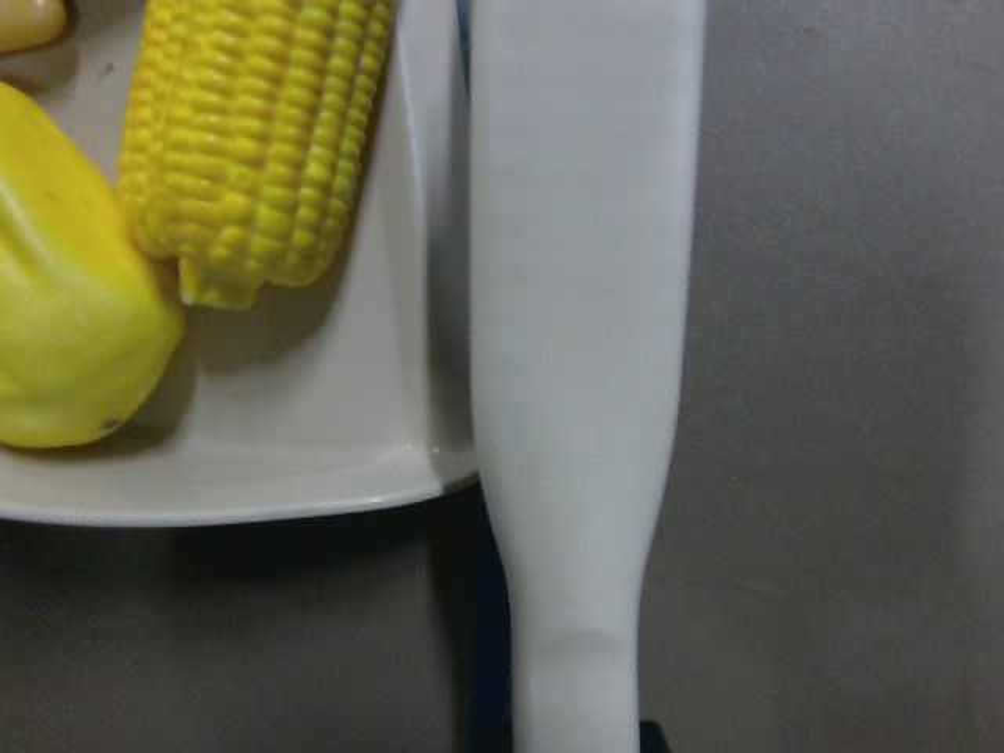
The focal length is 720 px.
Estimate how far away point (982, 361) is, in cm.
18.0
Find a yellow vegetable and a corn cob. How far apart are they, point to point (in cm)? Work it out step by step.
Yellow vegetable: at (91, 314), depth: about 16.0 cm
Corn cob: at (253, 93), depth: about 15.5 cm
Difference across the image: about 6.0 cm
Depth difference = 16.0 - 15.5 = 0.5 cm
Total distance = sqrt(difference across the image^2 + depth difference^2) = sqrt(6.0^2 + 0.5^2) = 6.0 cm
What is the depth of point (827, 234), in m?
0.186
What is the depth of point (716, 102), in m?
0.190
